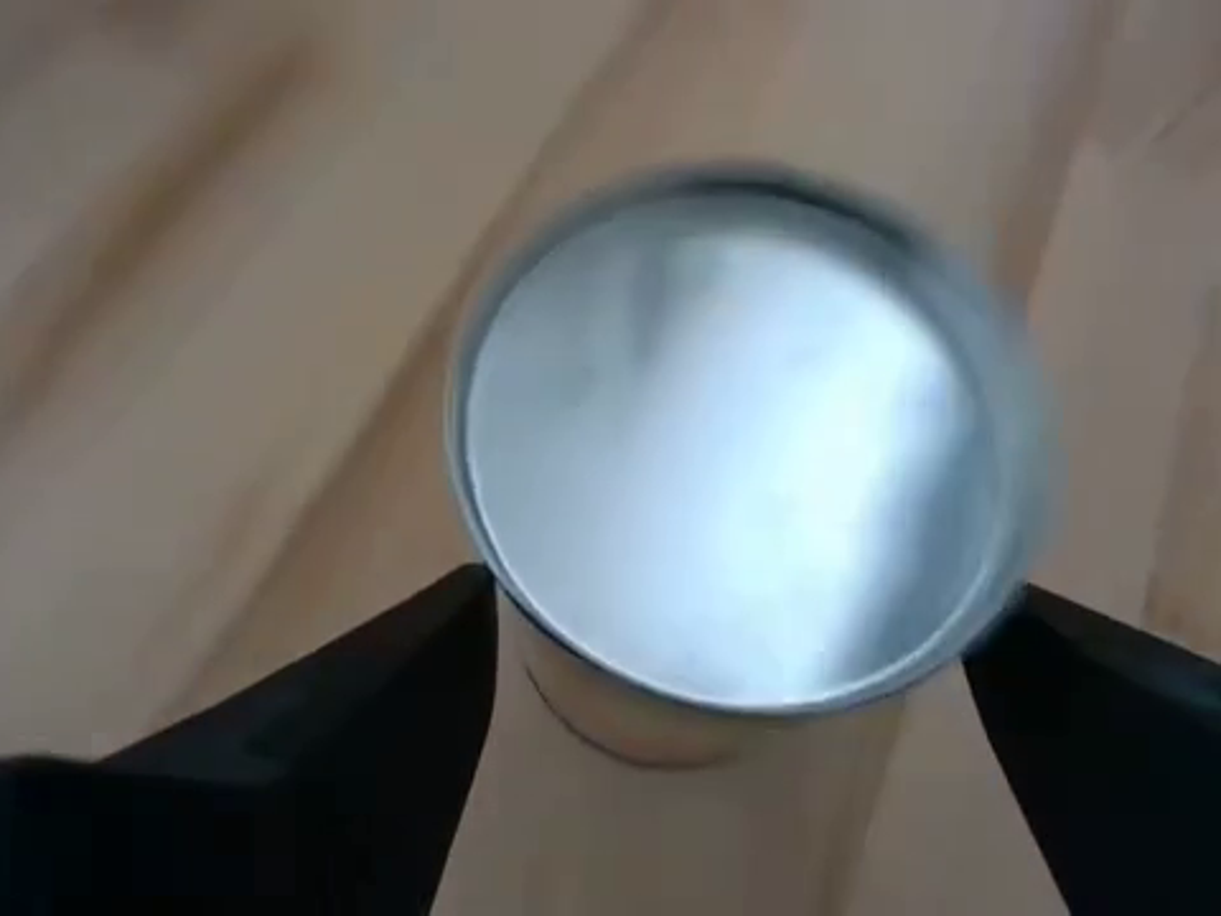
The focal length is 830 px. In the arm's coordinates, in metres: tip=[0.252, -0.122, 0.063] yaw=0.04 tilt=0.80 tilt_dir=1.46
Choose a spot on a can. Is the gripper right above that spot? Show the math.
Can: at (736, 446)
Going straight down, the gripper lands at: (742, 610)
Error right in the image ≈ -0.005 m
Error up in the image ≈ 0.013 m
Image right, in the arm's axes = (cos(yaw), sin(yaw)) = (cos(0.04), sin(0.04)) = (0.999, 0.040)
Image up, in the arm's axes = (-sin(yaw), cos(yaw)) = (-0.040, 0.999)
Move = error right · image right + error up · image up = -0.005 · (0.999, 0.040) + 0.013 · (-0.040, 0.999) = (-0.006, 0.013) m
New position = tip + move = (0.252, -0.122) + (-0.006, 0.013) = (0.246, -0.109) m
Distance to move = √((-0.006)² + 0.013²) = 0.014 m
Lined up (within 0.02 m)? 0.014 < 0.02, so yes
